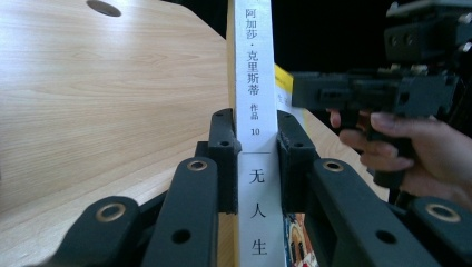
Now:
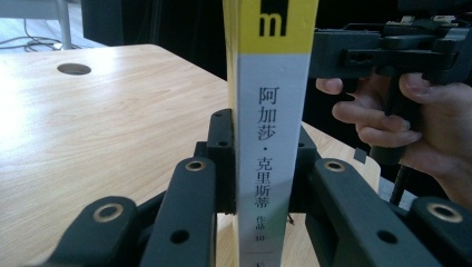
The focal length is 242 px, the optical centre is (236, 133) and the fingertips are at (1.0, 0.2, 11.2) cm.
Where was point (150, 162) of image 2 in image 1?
[176, 125]
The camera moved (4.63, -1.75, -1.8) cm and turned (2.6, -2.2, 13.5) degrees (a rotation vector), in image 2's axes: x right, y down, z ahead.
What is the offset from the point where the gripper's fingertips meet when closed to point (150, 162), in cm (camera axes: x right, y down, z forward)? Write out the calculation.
Match in image 1: (176, 125)
Lens distortion: small
Without the rotation = (176, 125) rotated by (-2.6, 2.2, -13.5) degrees = (187, 149)
Disparity in x = 187 - 150 = 37 px
Pixels from centre = 187 - 236 = -49 px
Depth = (focal length * move right - pixels from centre * move ahead) / disparity = (242 * 4.63 - (-49) * (-1.8)) / 37 = (1120.46 - 88.2) / 37 = 1032.26 / 37 = 27.9 cm
Right of the camera = (x - centre x) * depth / focal length = (150 - 236) * 27.9 / 242 = -9.9 cm
Down from the camera = (y - centre y) * depth / focal length = (162 - 133) * 27.9 / 242 = 3.3 cm
Offset = (right, down, depth) - fingertips = (-9.9, 3.3, 27.9) - (1.0, 0.2, 11.2) = (-10.9, 3.1, 16.7) cm
If I closed now, would that point be between the fingertips? no
